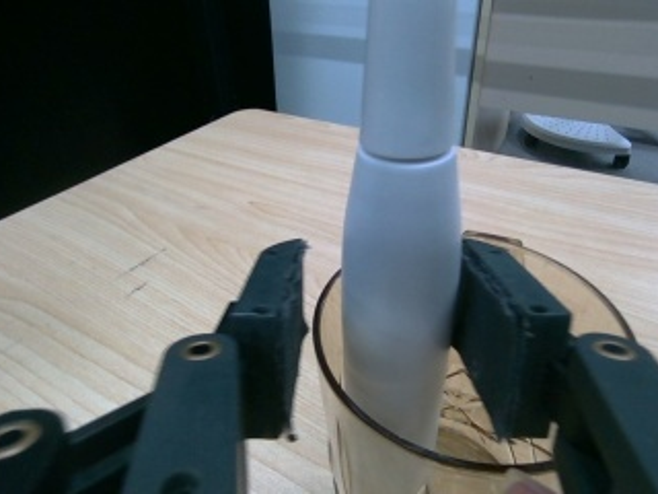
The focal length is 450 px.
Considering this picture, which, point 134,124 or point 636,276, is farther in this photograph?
point 134,124

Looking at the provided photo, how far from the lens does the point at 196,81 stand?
1412mm

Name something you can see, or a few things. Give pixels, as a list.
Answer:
- white electric toothbrush [401,256]
- clear amber glass cup [467,422]

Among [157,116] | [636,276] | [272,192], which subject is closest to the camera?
[636,276]

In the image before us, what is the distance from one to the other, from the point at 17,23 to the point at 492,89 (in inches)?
48.00

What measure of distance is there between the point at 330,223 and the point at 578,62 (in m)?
1.157

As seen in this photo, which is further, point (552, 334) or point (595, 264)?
point (595, 264)

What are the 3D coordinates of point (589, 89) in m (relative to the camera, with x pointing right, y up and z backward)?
(0.703, 0.425, -1.179)

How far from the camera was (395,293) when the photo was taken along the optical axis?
7.9cm

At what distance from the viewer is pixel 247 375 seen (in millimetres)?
76

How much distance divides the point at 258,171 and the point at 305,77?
3.949 ft

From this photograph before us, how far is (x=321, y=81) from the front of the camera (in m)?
1.481

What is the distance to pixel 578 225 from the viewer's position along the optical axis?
1.039ft

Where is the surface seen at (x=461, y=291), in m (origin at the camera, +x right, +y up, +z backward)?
(0.027, -0.009, -0.090)

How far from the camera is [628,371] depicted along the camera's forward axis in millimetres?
61

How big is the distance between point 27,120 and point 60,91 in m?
0.107

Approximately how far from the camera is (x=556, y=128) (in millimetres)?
1734

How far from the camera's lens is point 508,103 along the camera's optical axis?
1.302 m
